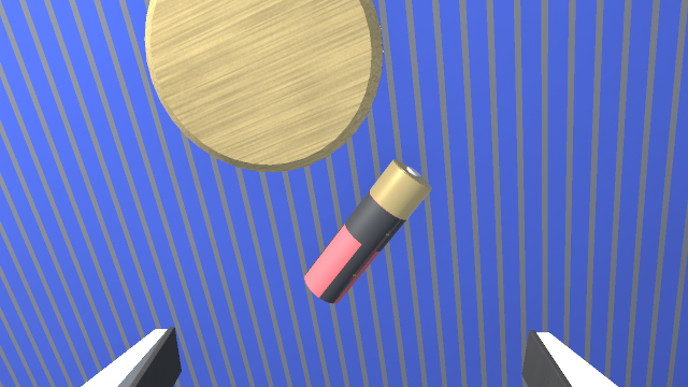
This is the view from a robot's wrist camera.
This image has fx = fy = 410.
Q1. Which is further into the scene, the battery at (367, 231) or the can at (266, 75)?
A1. battery

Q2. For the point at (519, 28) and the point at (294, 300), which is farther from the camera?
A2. point at (294, 300)

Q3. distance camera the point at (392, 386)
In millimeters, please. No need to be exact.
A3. 227

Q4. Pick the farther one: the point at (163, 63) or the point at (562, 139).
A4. point at (562, 139)

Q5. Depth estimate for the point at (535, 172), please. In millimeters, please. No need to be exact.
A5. 186

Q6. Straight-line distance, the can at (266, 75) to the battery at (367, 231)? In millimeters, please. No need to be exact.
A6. 76

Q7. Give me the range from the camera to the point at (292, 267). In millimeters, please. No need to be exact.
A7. 207

